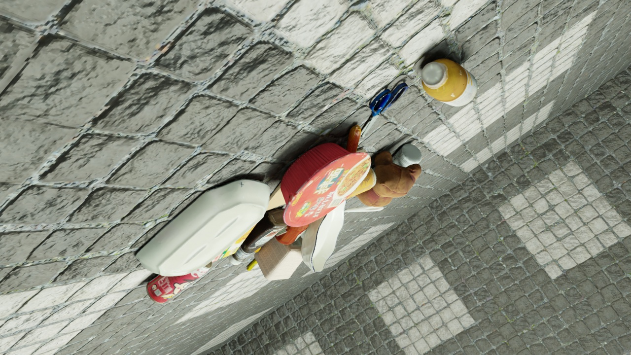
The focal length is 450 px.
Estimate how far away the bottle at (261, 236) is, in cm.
102.8
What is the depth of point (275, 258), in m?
1.144
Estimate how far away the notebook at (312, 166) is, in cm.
93.9
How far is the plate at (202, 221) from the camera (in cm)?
77.0
